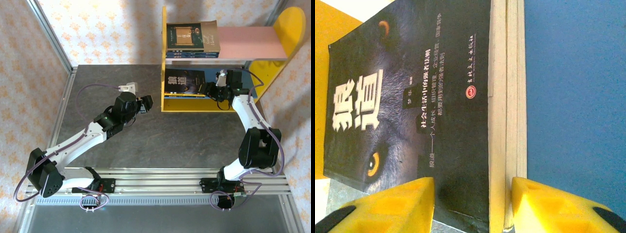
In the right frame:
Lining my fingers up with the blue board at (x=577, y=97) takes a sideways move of 2.3 in right.
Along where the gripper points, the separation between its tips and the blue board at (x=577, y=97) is 1.1 in.
